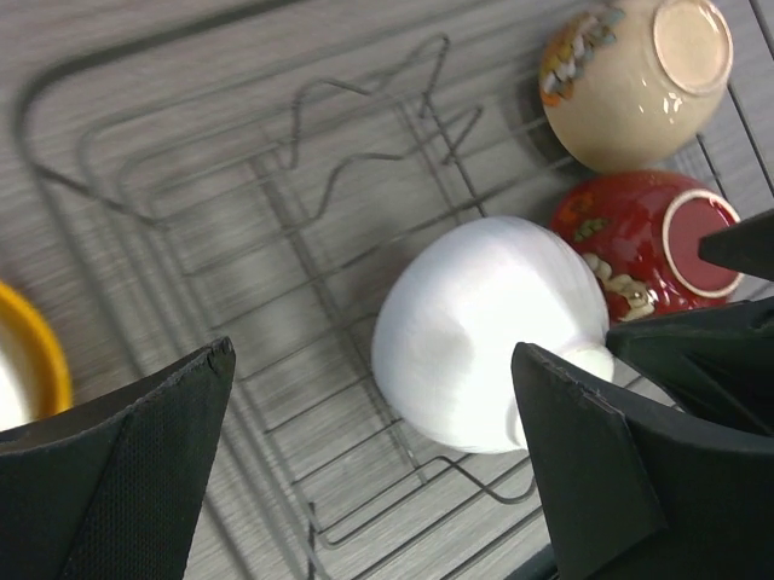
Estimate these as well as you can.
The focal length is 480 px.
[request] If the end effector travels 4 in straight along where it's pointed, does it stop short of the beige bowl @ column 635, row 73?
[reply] yes
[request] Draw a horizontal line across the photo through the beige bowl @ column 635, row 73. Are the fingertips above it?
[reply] No.
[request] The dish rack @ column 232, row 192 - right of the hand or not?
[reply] no
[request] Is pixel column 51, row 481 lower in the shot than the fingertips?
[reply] Yes.
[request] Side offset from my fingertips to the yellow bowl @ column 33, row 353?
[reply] Roughly 5.5 in to the left.
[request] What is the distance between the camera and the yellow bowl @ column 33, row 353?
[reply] Its depth is about 7.5 in.
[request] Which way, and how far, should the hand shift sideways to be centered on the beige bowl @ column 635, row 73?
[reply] 5.4 in to the right or so.
